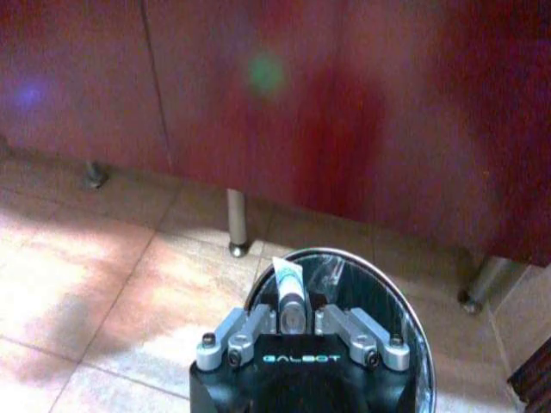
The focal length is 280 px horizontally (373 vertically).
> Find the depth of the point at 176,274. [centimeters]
71.0 cm
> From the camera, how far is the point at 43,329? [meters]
0.613 m
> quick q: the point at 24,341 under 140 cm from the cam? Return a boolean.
True
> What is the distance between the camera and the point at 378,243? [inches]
31.8 in
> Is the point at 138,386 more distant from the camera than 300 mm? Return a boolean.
True
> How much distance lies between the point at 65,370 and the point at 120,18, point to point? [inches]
20.5 in
